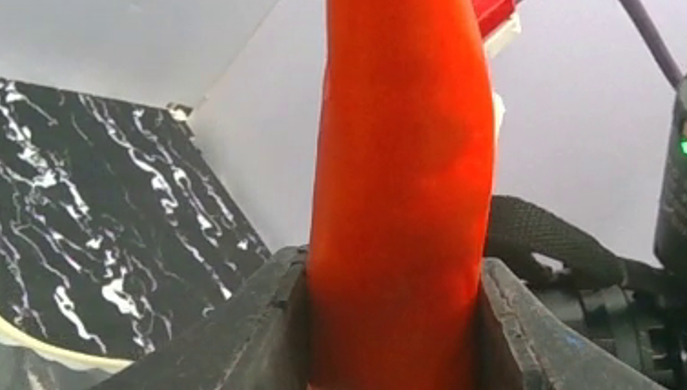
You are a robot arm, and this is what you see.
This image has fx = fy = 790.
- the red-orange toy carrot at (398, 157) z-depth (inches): 4
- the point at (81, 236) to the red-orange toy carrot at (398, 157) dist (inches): 25
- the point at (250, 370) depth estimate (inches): 4
